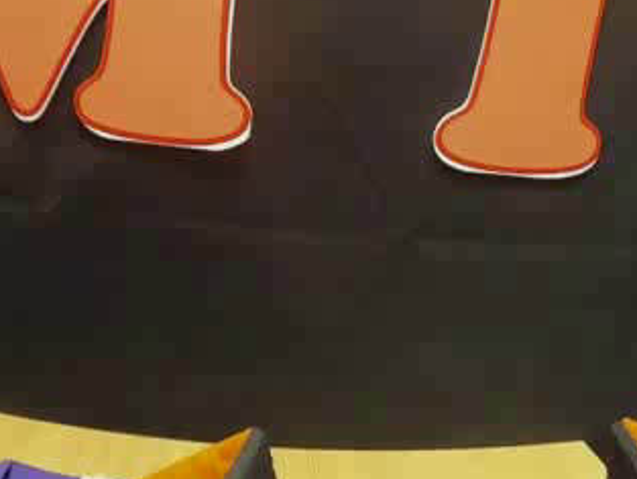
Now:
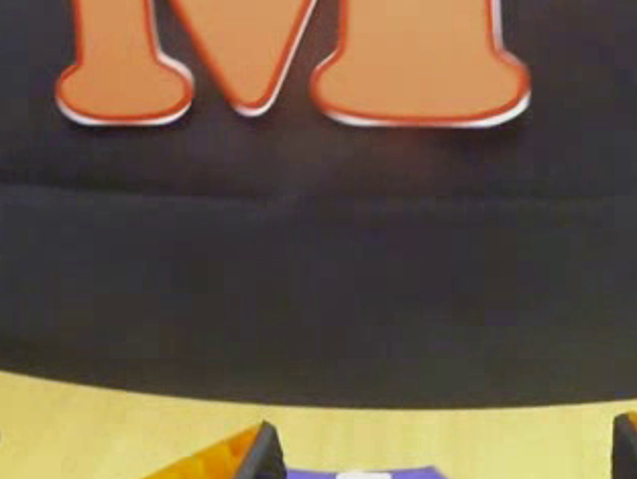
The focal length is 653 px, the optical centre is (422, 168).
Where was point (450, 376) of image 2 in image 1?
[186, 400]
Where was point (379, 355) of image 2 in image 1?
[120, 371]
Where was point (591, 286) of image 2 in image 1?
[312, 317]
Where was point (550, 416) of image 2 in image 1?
[286, 453]
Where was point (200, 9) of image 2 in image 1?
out of view
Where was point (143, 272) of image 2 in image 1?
out of view
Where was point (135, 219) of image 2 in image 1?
out of view
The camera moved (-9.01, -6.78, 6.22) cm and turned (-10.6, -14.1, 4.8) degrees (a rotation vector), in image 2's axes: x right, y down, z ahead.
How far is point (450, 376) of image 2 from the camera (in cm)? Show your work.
Same point in image 1: (186, 400)
Lens distortion: too large to triangulate
Depth ~ 59.9 cm
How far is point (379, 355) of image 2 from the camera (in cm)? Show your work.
Same point in image 1: (120, 371)
Lens distortion: too large to triangulate
Depth ~ 58.5 cm
